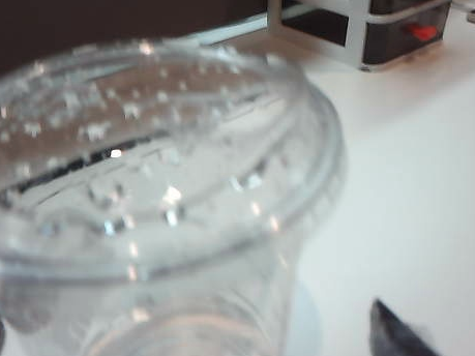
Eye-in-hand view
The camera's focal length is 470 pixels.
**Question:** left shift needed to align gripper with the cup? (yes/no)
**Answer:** Yes

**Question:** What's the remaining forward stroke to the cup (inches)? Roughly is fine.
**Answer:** 7

